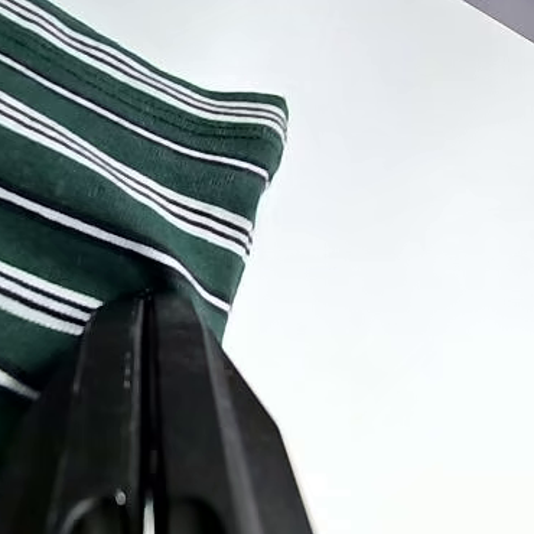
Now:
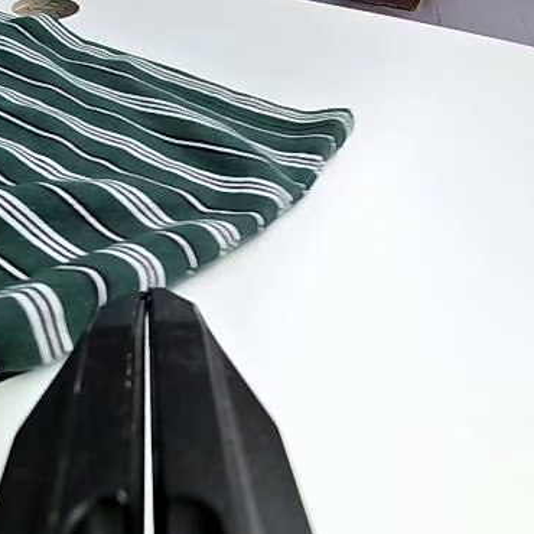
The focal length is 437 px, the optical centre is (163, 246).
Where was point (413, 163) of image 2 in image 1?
[340, 182]
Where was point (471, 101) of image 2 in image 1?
[399, 73]
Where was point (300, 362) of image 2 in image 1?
out of view
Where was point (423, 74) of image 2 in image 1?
[347, 17]
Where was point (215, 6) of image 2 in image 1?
out of view
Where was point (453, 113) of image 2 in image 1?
[382, 91]
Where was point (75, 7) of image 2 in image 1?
out of view
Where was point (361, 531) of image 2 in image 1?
out of view
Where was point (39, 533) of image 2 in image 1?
on the gripper
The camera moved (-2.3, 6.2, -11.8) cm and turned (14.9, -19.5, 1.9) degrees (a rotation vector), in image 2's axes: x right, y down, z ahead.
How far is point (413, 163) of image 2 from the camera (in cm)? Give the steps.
Same point in image 1: (340, 182)
Lens distortion: small
With the camera's turn undone = (340, 182) rotated by (-14.9, 19.5, -1.9) degrees = (548, 286)
Disparity in x = 548 − 413 = 135 px
Pixels from centre = 548 − 163 = 385 px
Depth = (focal length × move right − pixels from centre × move ahead) ÷ disparity = (437 × (-2.3) − 385 × (-11.8)) ÷ 135 = (-1005.1 − (-4543)) ÷ 135 = 3537.9 ÷ 135 = 26.2 cm
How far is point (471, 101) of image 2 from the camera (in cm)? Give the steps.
Same point in image 1: (399, 73)
Lens distortion: small
With the camera's turn undone = (399, 73) rotated by (-14.9, 19.5, -1.9) degrees = (606, 154)
Disparity in x = 606 − 471 = 135 px
Pixels from centre = 606 − 163 = 443 px
Depth = (focal length × move right − pixels from centre × move ahead) ÷ disparity = (437 × (-2.3) − 443 × (-11.8)) ÷ 135 = (-1005.1 − (-5227.4)) ÷ 135 = 4222.3 ÷ 135 = 31.3 cm
